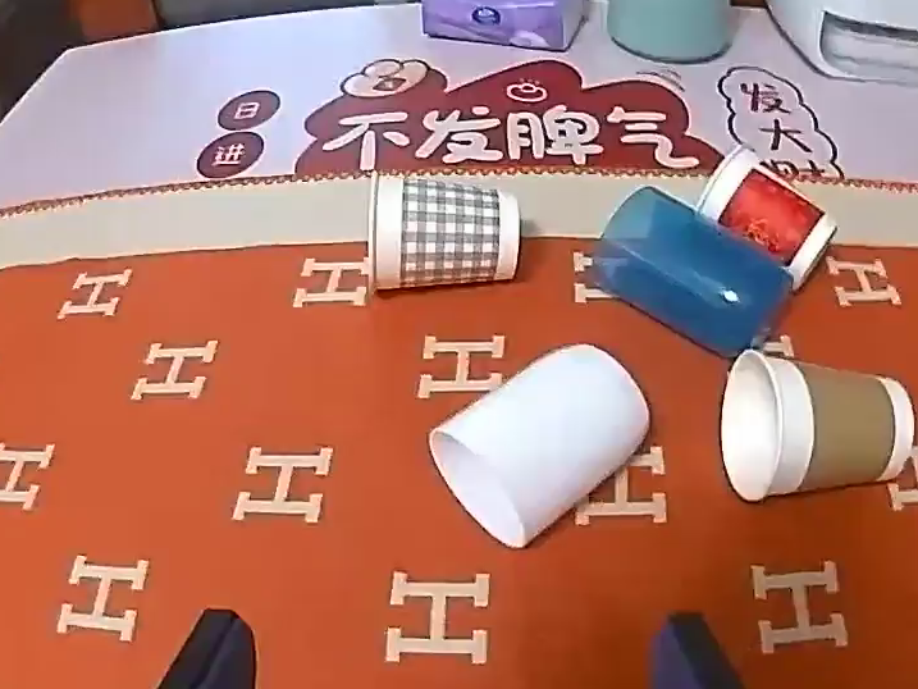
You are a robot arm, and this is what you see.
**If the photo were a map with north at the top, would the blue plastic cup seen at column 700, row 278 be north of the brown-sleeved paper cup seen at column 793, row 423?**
yes

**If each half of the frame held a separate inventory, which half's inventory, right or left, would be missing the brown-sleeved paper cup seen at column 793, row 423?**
left

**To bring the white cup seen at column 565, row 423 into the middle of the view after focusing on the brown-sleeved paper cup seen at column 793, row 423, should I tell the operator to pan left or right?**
left

